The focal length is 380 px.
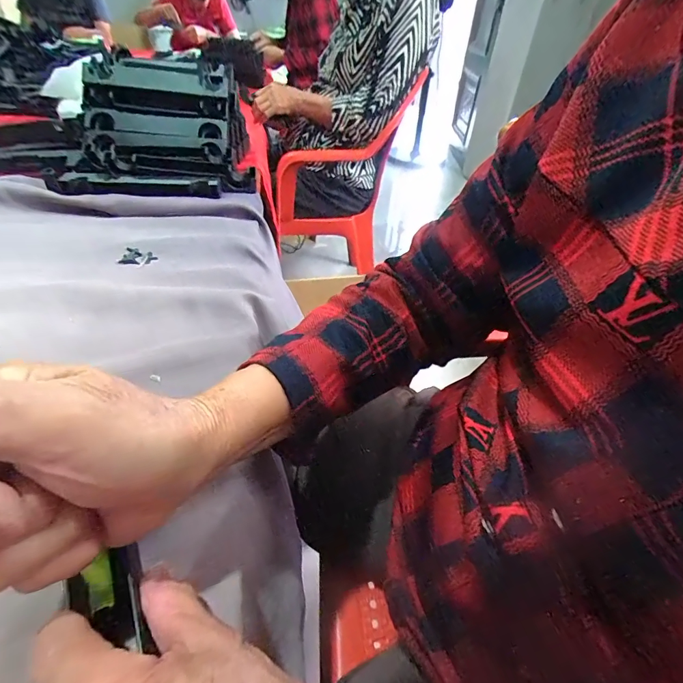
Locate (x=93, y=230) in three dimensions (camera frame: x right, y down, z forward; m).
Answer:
(-0.299, -0.134, 0.463)

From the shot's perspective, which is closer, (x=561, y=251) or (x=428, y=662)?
(x=561, y=251)

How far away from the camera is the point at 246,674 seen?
13.3cm

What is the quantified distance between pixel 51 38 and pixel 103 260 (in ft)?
4.519

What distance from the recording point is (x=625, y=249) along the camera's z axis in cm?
16.7

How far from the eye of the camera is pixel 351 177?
3.302 ft

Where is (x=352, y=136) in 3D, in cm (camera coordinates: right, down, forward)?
(2.5, -48.6, 91.4)

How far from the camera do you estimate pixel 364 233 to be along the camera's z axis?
1181mm

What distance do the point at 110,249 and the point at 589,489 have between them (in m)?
0.479

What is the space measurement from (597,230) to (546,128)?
74 millimetres

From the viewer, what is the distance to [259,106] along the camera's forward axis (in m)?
0.928

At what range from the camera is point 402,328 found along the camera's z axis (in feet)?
0.898

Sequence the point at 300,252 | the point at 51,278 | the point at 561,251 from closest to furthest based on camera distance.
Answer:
1. the point at 561,251
2. the point at 51,278
3. the point at 300,252

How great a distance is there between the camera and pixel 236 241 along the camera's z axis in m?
0.457

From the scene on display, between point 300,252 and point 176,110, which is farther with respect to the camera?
point 300,252

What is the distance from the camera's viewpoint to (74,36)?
6.554ft

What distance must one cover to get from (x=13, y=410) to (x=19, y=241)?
16.83 inches

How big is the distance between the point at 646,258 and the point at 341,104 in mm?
926

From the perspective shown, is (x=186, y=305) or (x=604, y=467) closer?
(x=604, y=467)

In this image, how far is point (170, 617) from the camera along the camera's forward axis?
0.525 feet

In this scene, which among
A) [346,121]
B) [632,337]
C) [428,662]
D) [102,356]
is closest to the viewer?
[632,337]

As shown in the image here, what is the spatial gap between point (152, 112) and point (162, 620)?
2.056 feet

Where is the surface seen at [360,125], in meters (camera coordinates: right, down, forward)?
(0.045, -0.501, 0.891)
